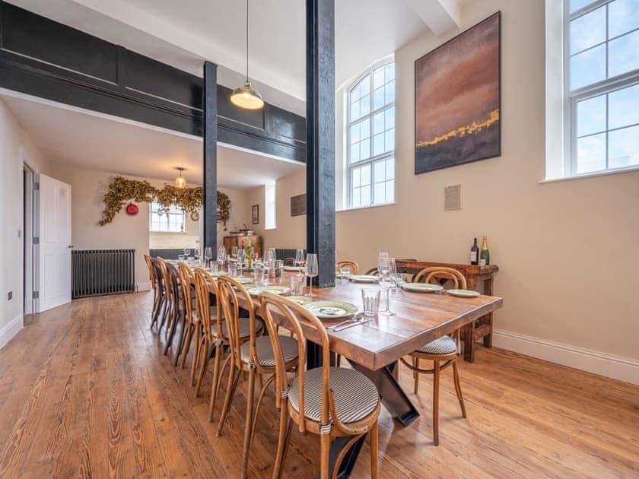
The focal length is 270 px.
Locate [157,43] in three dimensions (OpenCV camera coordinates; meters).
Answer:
(-1.98, -2.40, 3.34)

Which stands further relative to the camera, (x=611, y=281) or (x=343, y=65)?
(x=343, y=65)

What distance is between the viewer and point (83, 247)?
17.9 feet

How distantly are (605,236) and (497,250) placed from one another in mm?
773

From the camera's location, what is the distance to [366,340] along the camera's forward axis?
3.02ft

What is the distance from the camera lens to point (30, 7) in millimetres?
2771

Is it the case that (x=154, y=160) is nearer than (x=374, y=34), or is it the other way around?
(x=374, y=34)

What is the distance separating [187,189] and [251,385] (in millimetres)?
6082

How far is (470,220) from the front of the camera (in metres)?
2.95

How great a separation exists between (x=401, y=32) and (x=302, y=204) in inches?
129

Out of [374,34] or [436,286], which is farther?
[374,34]

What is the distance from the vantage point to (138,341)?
2.94 meters

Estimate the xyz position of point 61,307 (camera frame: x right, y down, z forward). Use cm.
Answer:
(-412, 109, 436)

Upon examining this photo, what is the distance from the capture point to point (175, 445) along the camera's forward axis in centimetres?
142

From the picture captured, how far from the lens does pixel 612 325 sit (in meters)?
2.14

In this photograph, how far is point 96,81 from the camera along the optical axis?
10.4 ft

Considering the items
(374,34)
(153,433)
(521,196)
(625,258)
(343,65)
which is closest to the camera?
(153,433)

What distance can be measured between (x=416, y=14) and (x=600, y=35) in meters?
1.67

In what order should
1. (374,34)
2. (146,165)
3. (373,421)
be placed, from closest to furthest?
(373,421) → (374,34) → (146,165)

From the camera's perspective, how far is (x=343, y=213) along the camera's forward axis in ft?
14.6

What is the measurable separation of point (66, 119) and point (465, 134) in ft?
15.2

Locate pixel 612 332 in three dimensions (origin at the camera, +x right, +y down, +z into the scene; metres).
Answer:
(2.30, 0.73, 2.14)

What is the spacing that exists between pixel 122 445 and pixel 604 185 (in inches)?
145
